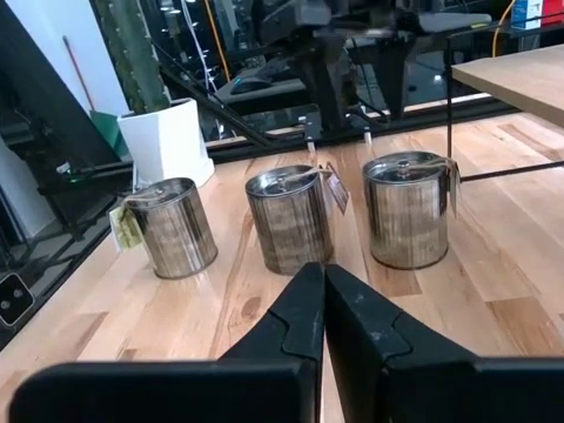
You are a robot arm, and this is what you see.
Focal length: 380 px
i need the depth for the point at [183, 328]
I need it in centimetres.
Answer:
34.8
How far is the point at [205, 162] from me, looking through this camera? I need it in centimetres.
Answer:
67.4
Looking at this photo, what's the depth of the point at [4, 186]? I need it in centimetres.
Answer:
228.0
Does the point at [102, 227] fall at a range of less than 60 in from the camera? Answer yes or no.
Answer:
Yes
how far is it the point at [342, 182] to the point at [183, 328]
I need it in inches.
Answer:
12.6
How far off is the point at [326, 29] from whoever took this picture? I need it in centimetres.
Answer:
30.4
